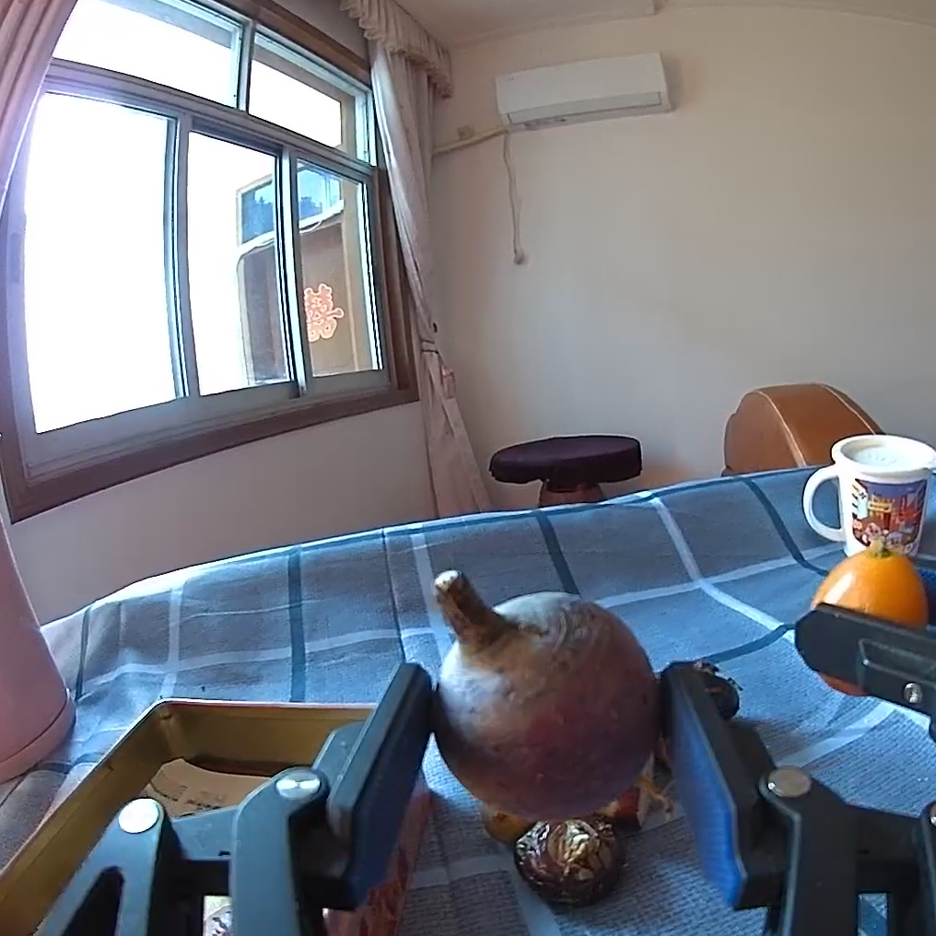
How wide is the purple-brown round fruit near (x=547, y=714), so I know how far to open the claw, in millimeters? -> 44 mm
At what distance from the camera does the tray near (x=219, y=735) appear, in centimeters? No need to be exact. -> 25 cm
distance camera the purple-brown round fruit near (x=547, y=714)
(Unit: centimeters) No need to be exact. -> 10 cm
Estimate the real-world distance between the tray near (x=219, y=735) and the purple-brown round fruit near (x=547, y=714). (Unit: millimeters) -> 239 mm
